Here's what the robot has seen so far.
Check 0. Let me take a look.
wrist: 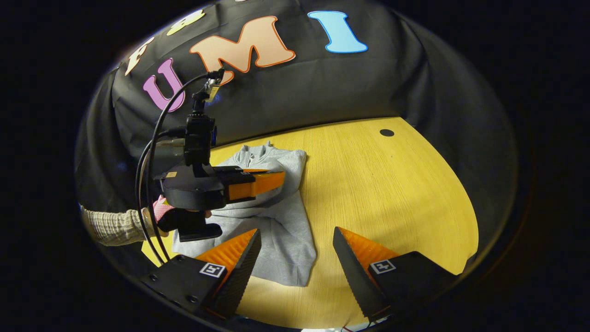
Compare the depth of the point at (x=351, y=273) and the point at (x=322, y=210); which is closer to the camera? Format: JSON {"value": "point at (x=351, y=273)"}
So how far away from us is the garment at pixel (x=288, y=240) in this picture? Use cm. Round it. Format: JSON {"value_cm": 26}
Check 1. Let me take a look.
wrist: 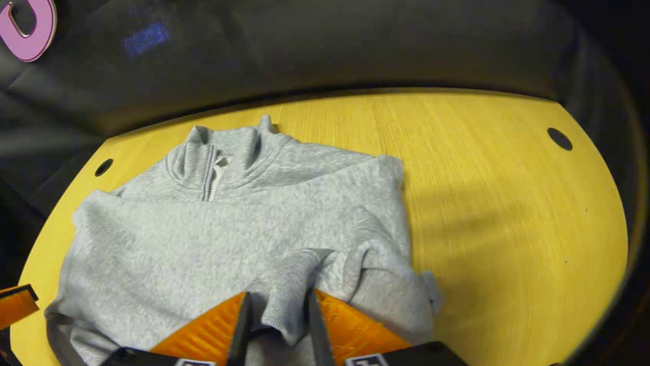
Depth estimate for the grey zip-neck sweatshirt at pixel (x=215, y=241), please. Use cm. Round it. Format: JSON {"value_cm": 19}
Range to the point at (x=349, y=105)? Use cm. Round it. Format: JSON {"value_cm": 34}
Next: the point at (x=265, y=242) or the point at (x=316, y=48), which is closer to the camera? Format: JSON {"value": "point at (x=265, y=242)"}
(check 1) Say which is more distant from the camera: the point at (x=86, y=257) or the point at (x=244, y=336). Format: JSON {"value": "point at (x=86, y=257)"}
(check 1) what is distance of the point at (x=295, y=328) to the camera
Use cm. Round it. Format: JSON {"value_cm": 11}
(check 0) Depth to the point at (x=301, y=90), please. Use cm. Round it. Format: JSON {"value_cm": 49}
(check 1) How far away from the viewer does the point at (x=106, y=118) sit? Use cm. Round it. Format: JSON {"value_cm": 35}
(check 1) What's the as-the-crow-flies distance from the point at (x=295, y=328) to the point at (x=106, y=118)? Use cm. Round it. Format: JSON {"value_cm": 56}
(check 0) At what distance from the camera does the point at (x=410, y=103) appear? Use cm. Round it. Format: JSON {"value_cm": 48}
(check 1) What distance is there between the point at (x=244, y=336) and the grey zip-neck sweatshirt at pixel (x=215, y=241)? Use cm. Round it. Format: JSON {"value_cm": 12}
